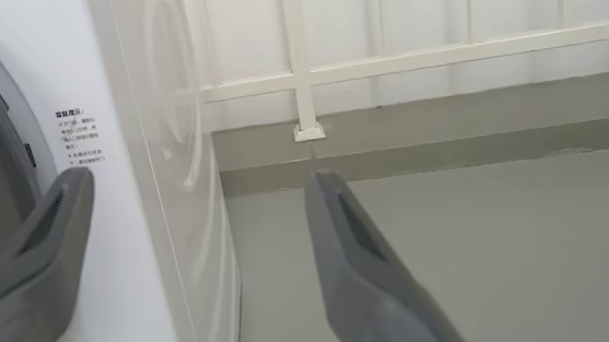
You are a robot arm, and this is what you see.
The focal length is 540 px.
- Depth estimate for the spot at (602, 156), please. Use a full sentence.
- From the lens, the spot at (602, 156) is about 120.6 centimetres away.
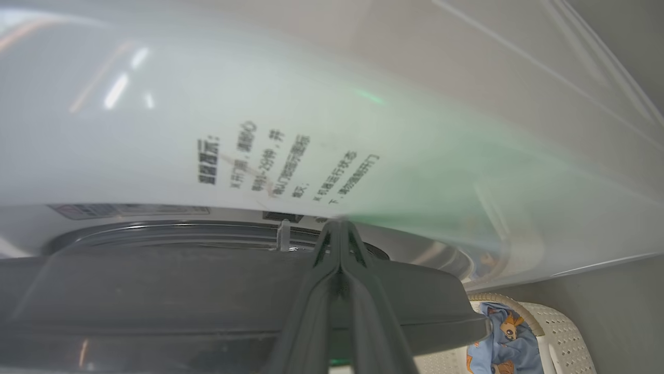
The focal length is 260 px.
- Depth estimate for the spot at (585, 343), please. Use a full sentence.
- From the lens, the spot at (585, 343) is about 33.9 centimetres away.
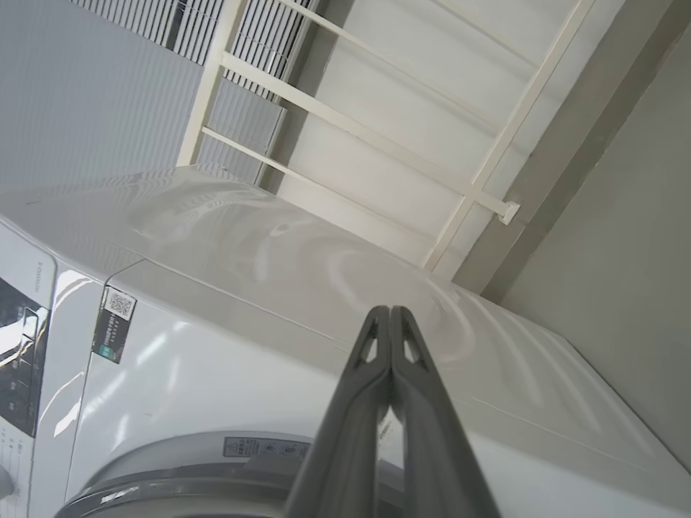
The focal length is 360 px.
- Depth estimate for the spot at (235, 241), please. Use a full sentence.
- From the lens, the spot at (235, 241) is about 42.6 centimetres away.
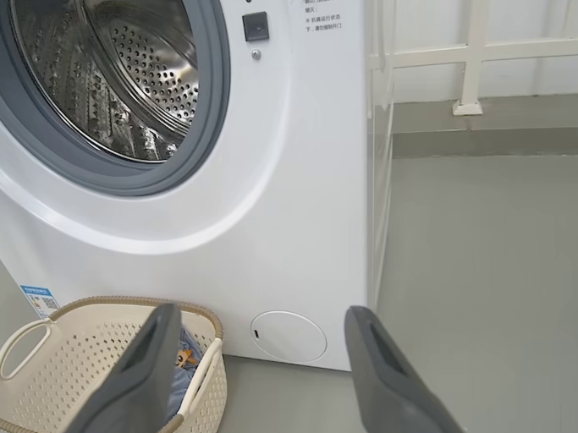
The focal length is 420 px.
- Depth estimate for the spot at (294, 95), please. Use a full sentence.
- From the lens, the spot at (294, 95) is about 37.0 centimetres away.
